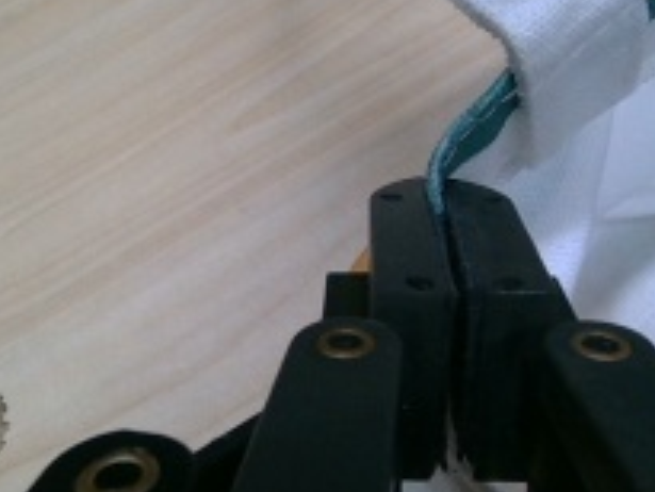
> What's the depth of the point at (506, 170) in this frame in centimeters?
roughly 12.9 centimeters
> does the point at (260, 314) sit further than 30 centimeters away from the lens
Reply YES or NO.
NO
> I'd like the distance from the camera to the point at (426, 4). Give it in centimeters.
roughly 20.5 centimeters
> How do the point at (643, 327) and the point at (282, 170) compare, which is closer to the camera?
the point at (643, 327)
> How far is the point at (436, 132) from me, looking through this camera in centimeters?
roughly 19.1 centimeters
